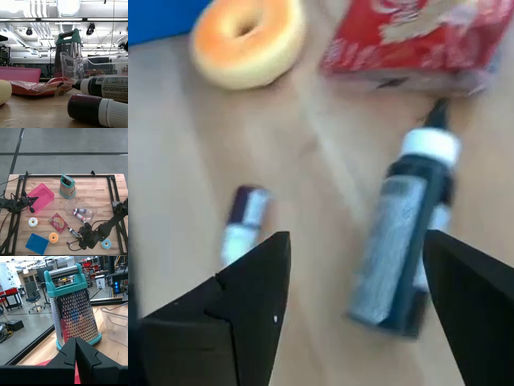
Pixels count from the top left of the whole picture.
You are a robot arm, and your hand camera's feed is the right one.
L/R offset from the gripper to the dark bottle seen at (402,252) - Right by 2.0 centimetres.
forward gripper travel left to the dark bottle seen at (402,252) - 3.4 centimetres.
